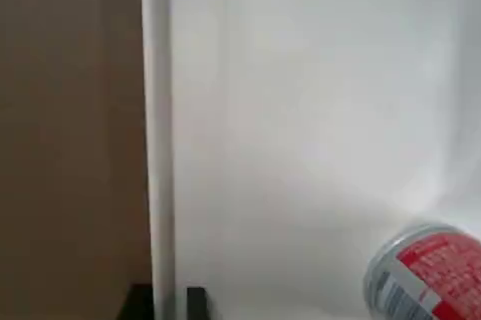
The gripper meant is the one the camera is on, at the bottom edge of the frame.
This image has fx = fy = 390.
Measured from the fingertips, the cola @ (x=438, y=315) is 92 mm away.
